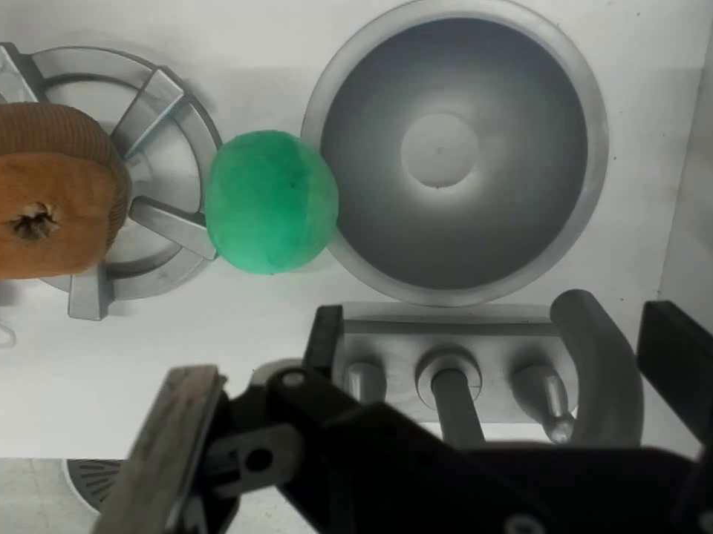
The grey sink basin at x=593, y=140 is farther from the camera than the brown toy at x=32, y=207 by 2.5 inches.
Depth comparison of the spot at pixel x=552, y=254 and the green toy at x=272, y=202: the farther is the spot at pixel x=552, y=254.
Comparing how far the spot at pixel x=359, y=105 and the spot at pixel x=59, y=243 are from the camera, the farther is the spot at pixel x=359, y=105.
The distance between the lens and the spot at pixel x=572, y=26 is 11.3 inches.
